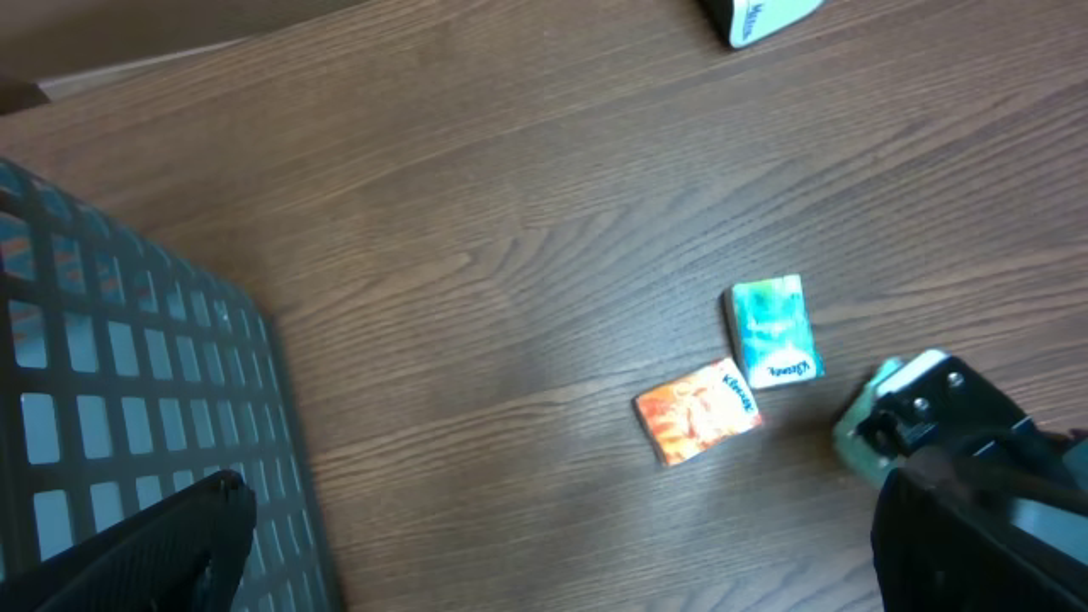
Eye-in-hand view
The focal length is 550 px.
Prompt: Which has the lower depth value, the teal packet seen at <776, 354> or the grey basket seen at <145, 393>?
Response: Should be the grey basket.

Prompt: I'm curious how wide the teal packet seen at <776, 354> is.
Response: Probably around 52 mm.

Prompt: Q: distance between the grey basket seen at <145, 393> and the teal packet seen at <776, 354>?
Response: My estimate is 365 mm.

